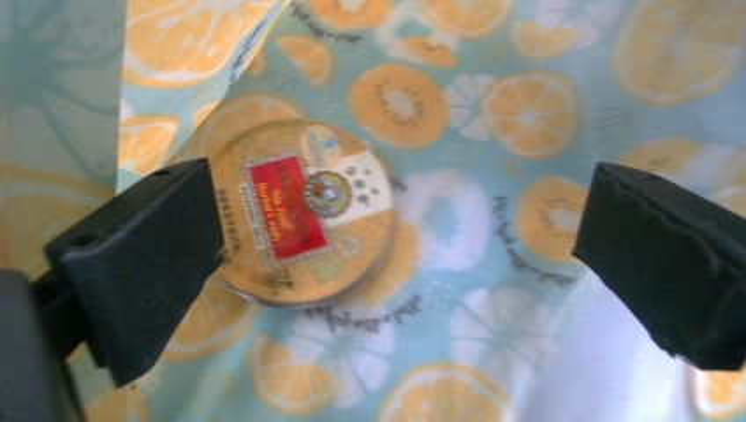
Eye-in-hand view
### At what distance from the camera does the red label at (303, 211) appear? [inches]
Maybe 5.3 inches.

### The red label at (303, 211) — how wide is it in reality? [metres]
Best guess: 0.014 metres.

